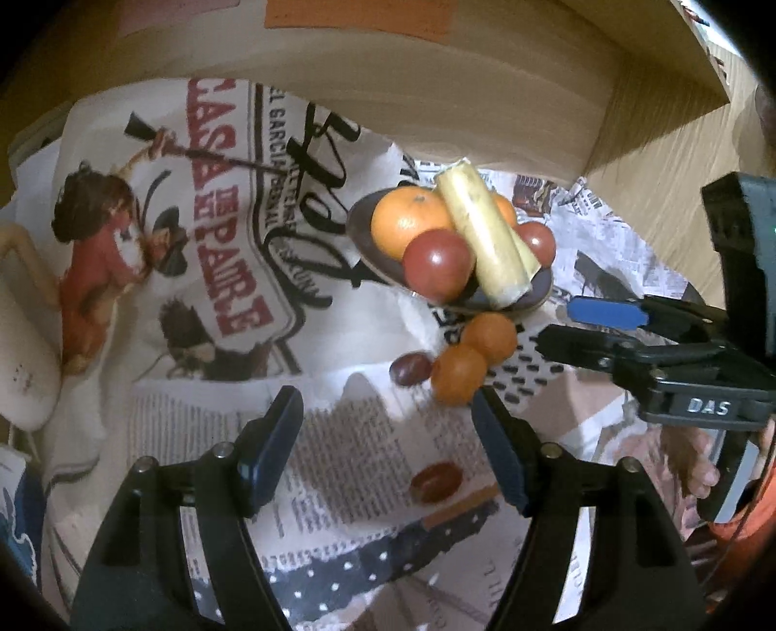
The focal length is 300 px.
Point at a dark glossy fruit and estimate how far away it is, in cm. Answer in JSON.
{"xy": [437, 261], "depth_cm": 16.7}
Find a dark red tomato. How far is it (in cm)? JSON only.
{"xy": [534, 233], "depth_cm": 23.2}
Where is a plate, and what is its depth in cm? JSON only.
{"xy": [473, 301], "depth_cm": 19.7}
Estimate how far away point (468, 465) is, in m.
0.138
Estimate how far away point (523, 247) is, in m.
0.217
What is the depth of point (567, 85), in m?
0.284
